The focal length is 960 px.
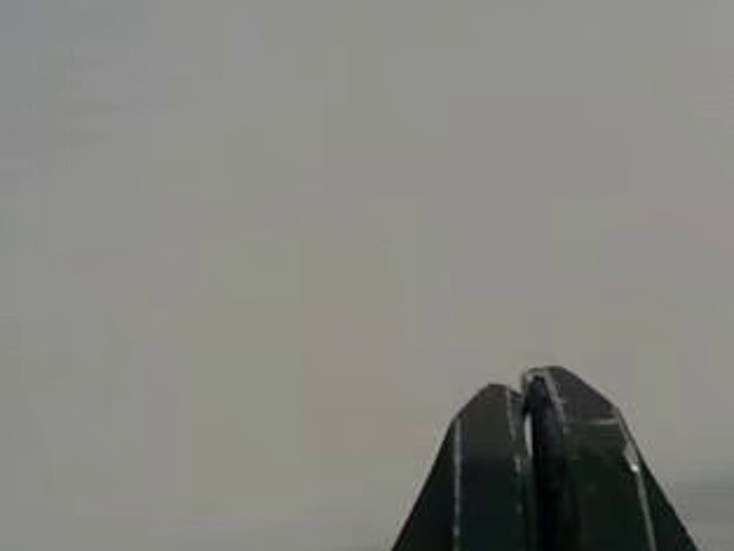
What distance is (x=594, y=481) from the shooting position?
7.9 cm

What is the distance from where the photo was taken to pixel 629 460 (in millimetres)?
81

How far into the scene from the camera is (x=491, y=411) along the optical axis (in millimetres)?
92

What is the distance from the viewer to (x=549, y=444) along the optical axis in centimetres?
8.6
